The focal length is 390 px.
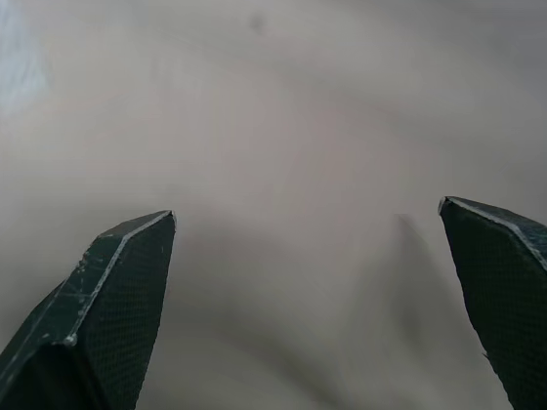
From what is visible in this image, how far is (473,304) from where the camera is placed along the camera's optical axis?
0.087 m

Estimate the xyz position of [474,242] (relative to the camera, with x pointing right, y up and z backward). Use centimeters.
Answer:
(4.5, -0.8, -8.6)

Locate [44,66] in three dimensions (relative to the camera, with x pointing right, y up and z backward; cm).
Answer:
(-7.6, 4.6, -12.5)

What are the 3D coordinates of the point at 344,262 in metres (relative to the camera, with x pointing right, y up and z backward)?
(0.019, -0.015, -0.104)

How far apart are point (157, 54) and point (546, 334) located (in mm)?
136

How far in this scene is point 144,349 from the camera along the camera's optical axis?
77 millimetres

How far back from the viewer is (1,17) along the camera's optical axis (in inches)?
4.63

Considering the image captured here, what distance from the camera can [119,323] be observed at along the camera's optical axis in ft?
0.223

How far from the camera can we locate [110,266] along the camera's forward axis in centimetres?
6.5

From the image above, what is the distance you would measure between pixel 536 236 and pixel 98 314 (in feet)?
0.252

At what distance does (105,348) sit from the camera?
6.3 cm

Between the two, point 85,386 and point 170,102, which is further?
point 170,102

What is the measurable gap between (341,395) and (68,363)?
0.198 feet

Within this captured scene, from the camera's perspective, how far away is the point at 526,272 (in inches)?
2.64

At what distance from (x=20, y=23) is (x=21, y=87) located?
0.067 ft

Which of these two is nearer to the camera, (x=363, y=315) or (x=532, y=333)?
(x=532, y=333)

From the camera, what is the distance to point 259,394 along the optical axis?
88 millimetres

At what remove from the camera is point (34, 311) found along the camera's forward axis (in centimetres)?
6.1

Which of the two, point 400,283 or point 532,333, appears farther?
point 400,283

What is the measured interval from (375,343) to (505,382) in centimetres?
2.8

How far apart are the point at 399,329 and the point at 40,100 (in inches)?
4.98
